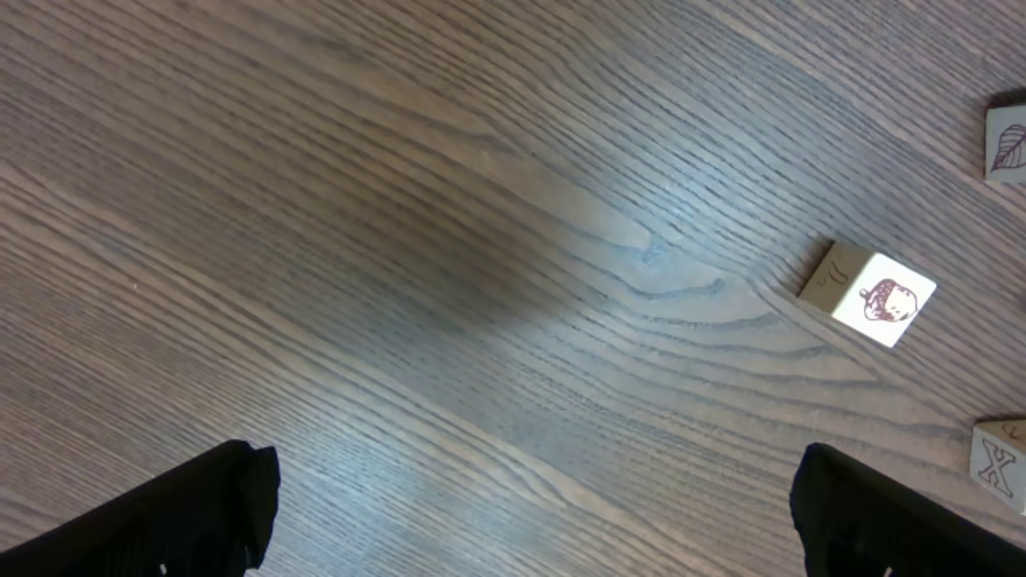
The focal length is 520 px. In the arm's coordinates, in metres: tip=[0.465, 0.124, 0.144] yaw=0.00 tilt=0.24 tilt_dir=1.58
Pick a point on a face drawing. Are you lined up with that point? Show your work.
Face drawing: pixel (892, 305)
Spot straight below the gripper: (514, 295)
Error right in the picture ≈ 0.152 m
Error up in the picture ≈ 0.004 m
Picture right, in the arm's axes = (cos(yaw), sin(yaw)) = (cos(0.00), sin(0.00)) = (1.000, 0.000)
Picture up, in the arm's axes = (-sin(yaw), cos(yaw)) = (0.000, 1.000)
Move = error right × picture right + error up × picture up = 0.152 × (1.000, 0.000) + 0.004 × (0.000, 1.000) = (0.152, 0.004) m
Target = tip + move = (0.465, 0.124) + (0.152, 0.004) = (0.617, 0.128) m
Distance to move = √(0.152² + 0.004²) = 0.152 m
Lined up (within 0.02 m)? 0.152 ≥ 0.02, so no
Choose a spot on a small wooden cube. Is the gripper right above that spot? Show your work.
Small wooden cube: pixel (863, 289)
Spot straight below the gripper: (514, 295)
Error right in the picture ≈ 0.139 m
Error up in the picture ≈ 0.010 m
Picture right, in the arm's axes = (cos(yaw), sin(yaw)) = (cos(0.00), sin(0.00)) = (1.000, 0.000)
Picture up, in the arm's axes = (-sin(yaw), cos(yaw)) = (0.000, 1.000)
Move = error right × picture right + error up × picture up = 0.139 × (1.000, 0.000) + 0.010 × (0.000, 1.000) = (0.139, 0.010) m
Target = tip + move = (0.465, 0.124) + (0.139, 0.010) = (0.604, 0.134) m
Distance to move = √(0.139² + 0.010²) = 0.139 m
Lined up (within 0.02 m)? 0.139 ≥ 0.02, so no
